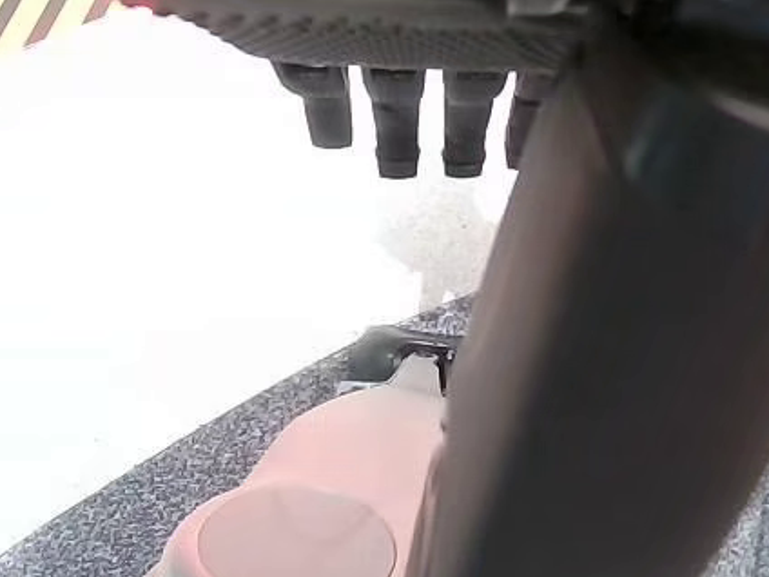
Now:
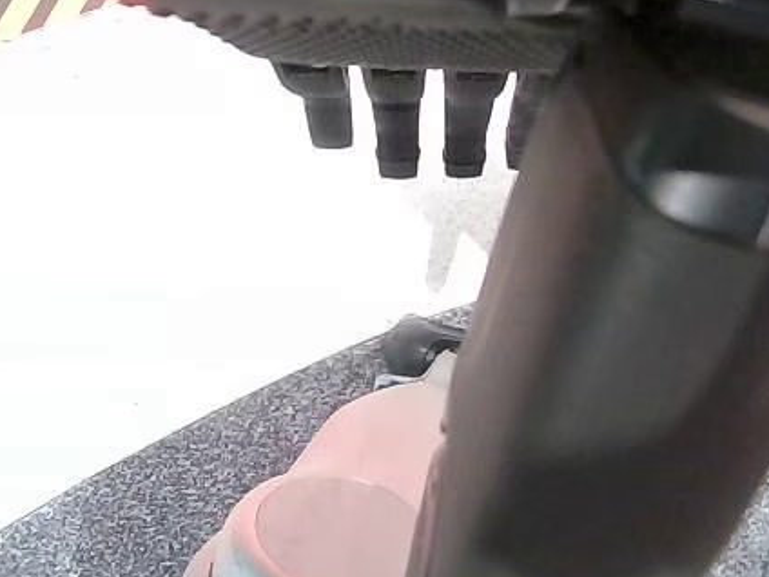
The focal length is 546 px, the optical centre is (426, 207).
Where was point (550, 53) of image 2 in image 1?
on the gripper
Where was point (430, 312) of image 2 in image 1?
[399, 319]
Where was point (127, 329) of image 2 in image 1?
[84, 361]
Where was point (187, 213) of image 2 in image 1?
[142, 237]
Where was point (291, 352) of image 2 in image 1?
[256, 372]
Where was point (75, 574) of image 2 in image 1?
out of view
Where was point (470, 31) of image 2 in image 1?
on the gripper
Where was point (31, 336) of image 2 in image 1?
out of view
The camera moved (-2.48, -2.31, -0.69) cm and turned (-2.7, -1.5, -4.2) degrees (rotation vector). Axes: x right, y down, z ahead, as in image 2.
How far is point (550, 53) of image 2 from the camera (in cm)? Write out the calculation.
In image 1: it moves with the camera, so can't triangulate
Depth by eye ≈ 7.5 cm
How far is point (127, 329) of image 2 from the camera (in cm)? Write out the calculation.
In image 1: (84, 361)
Lens distortion: small
Corrected for the turn = (84, 361) rotated by (2.7, 1.5, 4.2) degrees = (98, 307)
Parallax in x = 98 − 127 = -29 px
Pixels from centre = 98 − 426 = -328 px
Depth = (focal length × move right − pixels from centre × move ahead) ÷ parallax = (546 × (-2.48) − (-328) × (-0.69)) ÷ (-29) = (-1354.08 − 226.32) ÷ (-29) = -1580.4 ÷ (-29) = 54.5 cm
